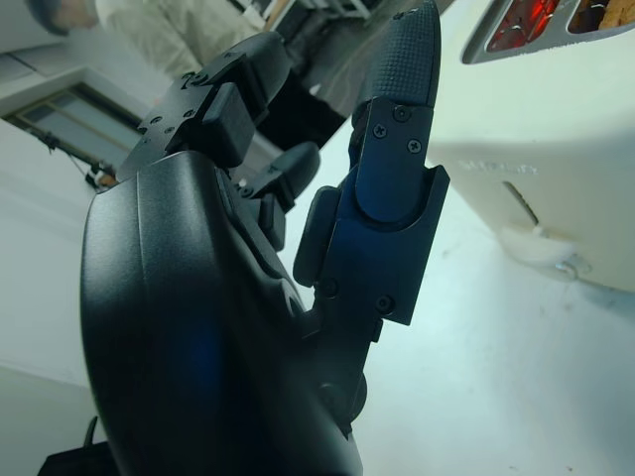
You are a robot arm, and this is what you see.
- Find the distance between point <432, 277> and the camera. Measure in millimeters.
- It's roughly 198 millimeters from the lens.
- Find the distance between point <582, 380> and the camera. Measure in millimeters.
- It's roughly 117 millimeters from the lens.
- Find the distance between point <560, 199> and the camera. Measure in millimeters.
- It's roughly 81 millimeters from the lens.
- Find the distance between point <558, 197> and the camera. Measure in millimeters.
- It's roughly 81 millimeters from the lens.
- Find the distance between point <581, 296> and the camera. Measure in millimeters.
- It's roughly 129 millimeters from the lens.
- Find the distance between point <379, 457> and the camera. Measure in millimeters.
- It's roughly 177 millimeters from the lens.
- does point <29, 279> sit further than 500 millimeters away from the lens
Reply YES or NO.
- YES.
